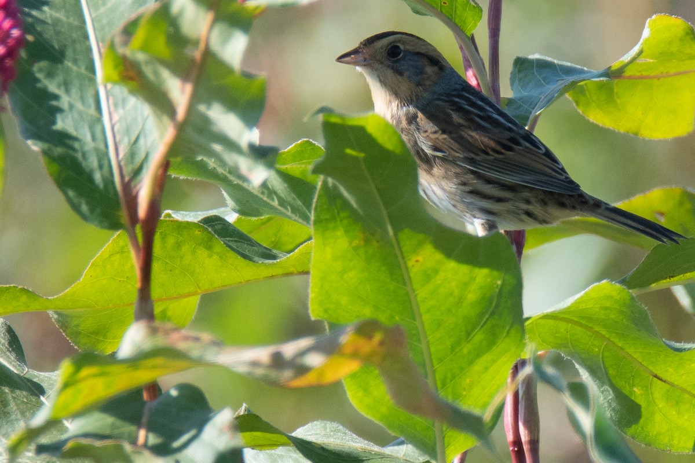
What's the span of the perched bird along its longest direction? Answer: 12.0 centimeters
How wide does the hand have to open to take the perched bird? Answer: 3.7 centimeters
